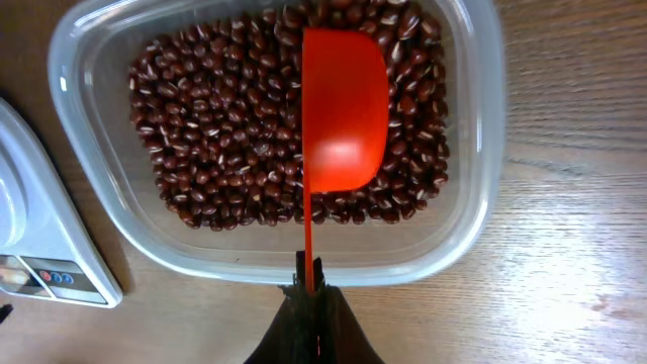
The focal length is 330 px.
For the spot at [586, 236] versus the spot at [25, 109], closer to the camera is the spot at [586, 236].
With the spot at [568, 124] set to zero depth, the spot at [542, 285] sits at 3.8 cm.
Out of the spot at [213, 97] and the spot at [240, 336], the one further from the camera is the spot at [240, 336].
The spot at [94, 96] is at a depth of 13.3 cm.
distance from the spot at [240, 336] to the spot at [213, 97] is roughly 22.7 cm
